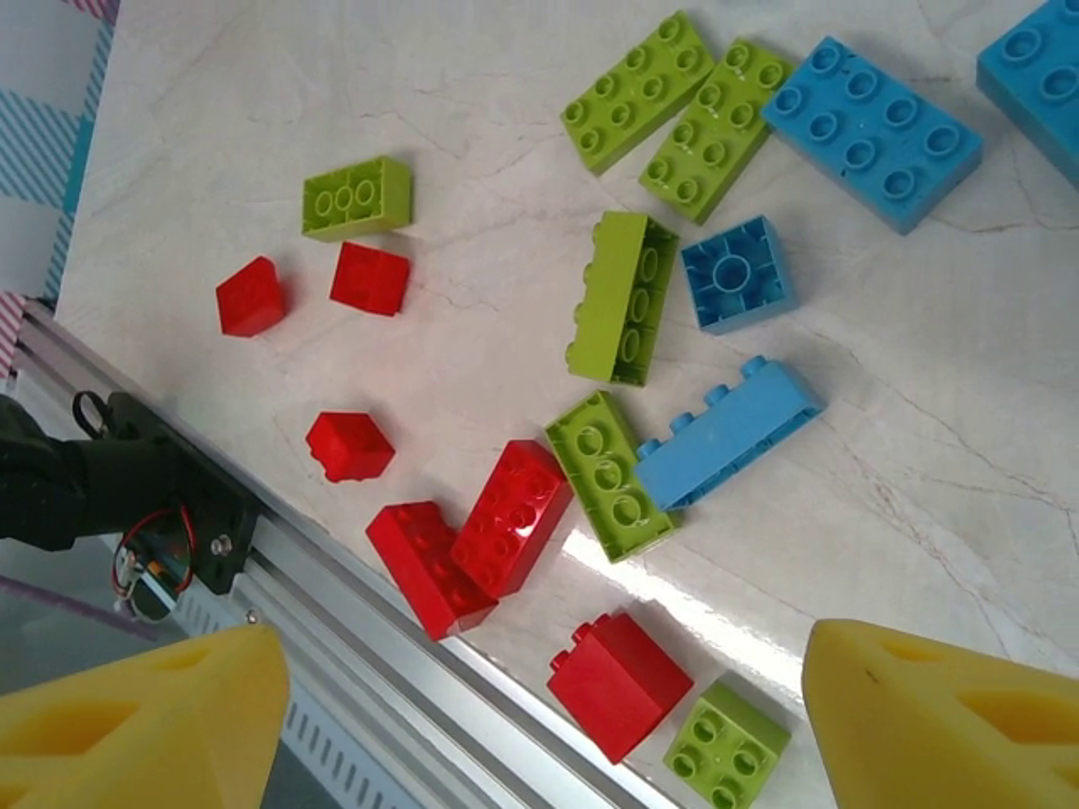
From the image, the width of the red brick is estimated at 4.1 centimeters.
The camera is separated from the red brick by 24.0 centimeters.
